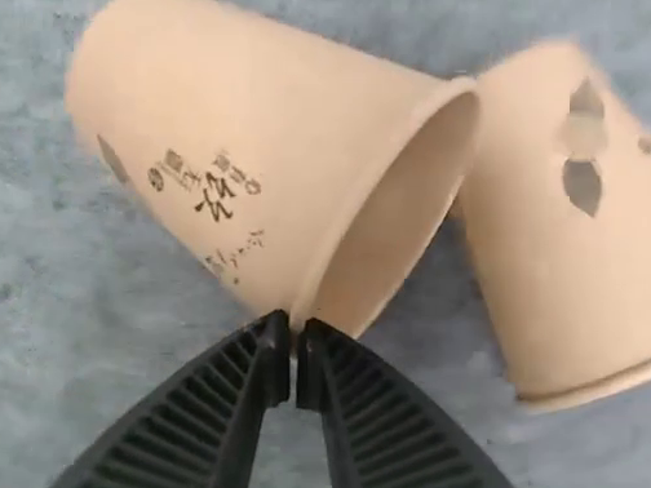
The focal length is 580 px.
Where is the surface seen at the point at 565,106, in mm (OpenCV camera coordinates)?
(68, -39, 165)

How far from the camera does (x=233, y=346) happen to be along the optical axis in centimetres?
11.4

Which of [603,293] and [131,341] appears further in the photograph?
[131,341]

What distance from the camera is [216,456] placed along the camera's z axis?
8.9 cm

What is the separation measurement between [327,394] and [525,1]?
190 millimetres

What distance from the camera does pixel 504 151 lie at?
17.0 cm

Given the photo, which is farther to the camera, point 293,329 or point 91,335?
point 91,335

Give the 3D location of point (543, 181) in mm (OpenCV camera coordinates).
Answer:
(61, -18, 163)

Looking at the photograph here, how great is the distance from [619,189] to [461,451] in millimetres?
100

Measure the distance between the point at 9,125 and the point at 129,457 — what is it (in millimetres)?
142

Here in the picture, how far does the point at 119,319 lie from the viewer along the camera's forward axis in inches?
7.14

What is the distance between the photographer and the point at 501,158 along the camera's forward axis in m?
0.170

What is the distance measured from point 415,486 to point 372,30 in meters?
0.174

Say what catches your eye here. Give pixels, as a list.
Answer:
- tipped paper cup (246, 186)

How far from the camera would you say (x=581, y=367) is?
0.509 ft

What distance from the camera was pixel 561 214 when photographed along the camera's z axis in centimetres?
15.9

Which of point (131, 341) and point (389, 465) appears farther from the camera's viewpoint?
point (131, 341)

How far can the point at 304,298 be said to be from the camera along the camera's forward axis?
0.124m
